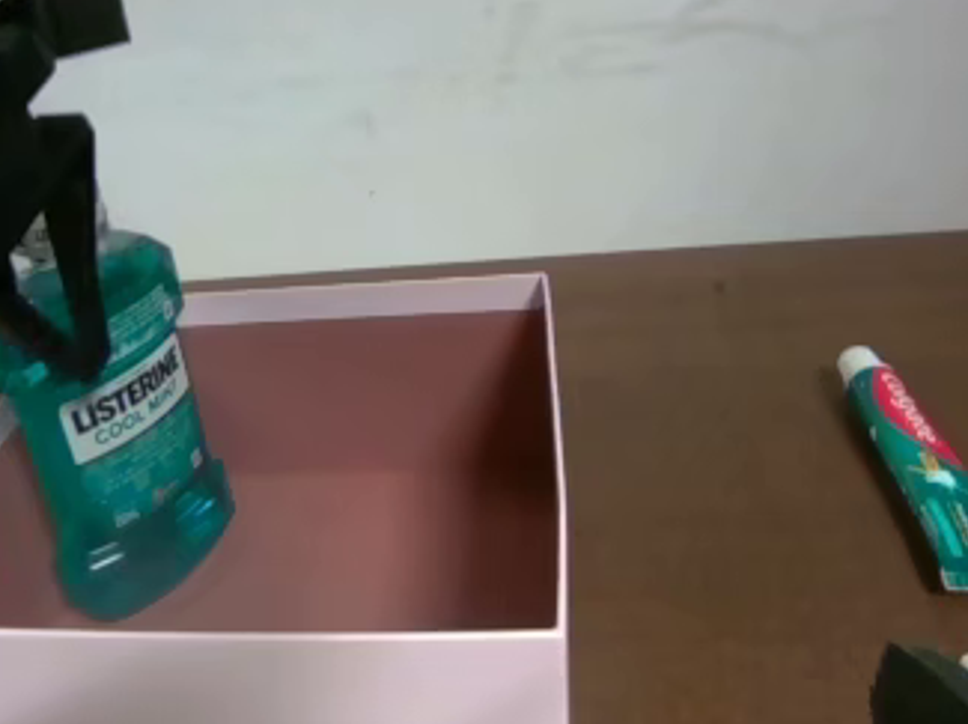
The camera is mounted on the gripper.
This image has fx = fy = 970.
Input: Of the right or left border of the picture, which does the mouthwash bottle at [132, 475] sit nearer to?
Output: left
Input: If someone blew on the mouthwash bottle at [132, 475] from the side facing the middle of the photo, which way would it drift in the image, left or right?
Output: left
